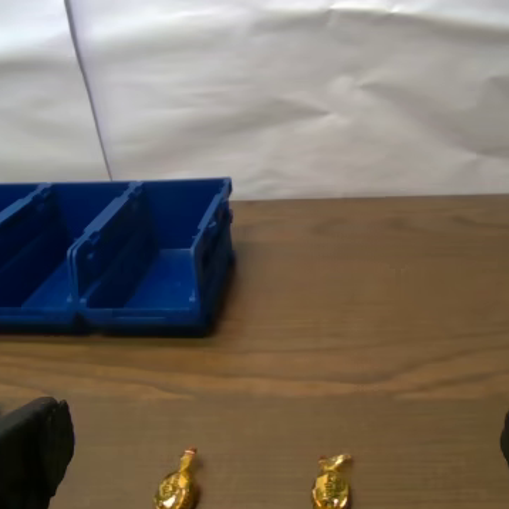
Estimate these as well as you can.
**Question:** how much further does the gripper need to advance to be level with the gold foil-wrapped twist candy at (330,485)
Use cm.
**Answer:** 9.0 cm.

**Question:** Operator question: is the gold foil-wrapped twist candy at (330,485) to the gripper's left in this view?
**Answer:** Nope.

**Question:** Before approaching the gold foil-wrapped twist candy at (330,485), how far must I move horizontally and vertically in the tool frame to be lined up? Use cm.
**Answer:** Right 1.9 cm, down 15.2 cm.

